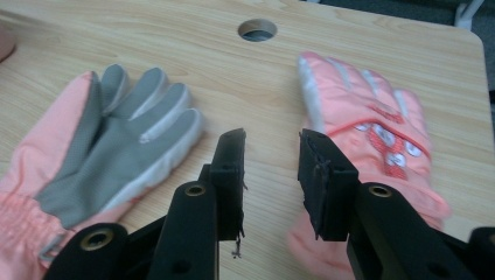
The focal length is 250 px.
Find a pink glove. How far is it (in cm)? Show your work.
Pixel: (105, 145)
Endpoints: (39, 120), (121, 214)
Apparent size = √((121 - 39)² + (214 - 120)²) = 125 px
True size ≈ 9.3 cm
Distance = focal length · true size / apparent size = 250 · 9.3 / 125 = 18.6 cm
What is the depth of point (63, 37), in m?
0.329
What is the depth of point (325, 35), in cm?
30.7
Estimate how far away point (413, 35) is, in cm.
30.0
